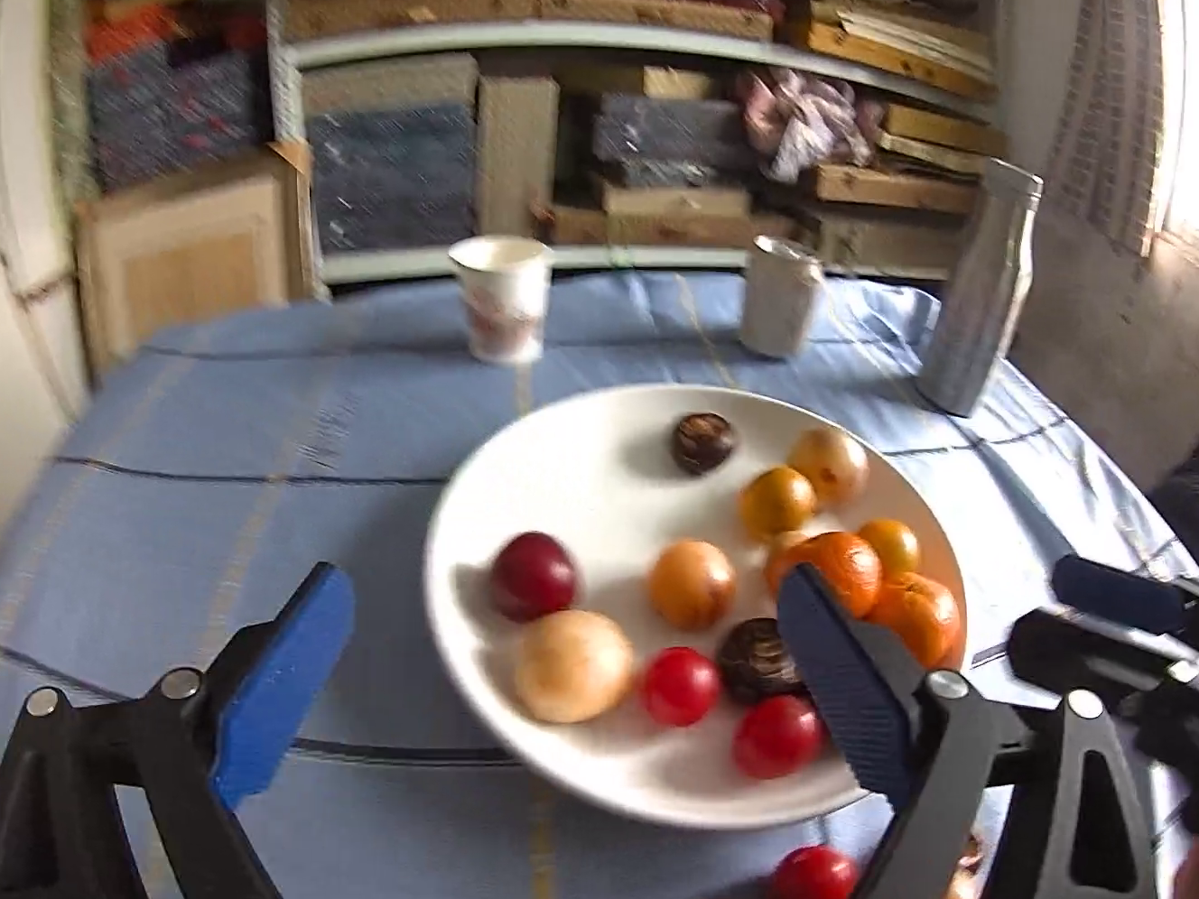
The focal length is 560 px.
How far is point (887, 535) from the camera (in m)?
0.224
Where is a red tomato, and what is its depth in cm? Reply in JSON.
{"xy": [679, 685], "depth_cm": 18.1}
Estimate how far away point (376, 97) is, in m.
1.018
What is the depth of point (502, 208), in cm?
121.8
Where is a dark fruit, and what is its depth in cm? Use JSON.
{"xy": [534, 575], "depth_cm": 21.4}
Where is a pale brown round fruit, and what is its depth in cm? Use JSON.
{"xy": [573, 657], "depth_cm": 18.5}
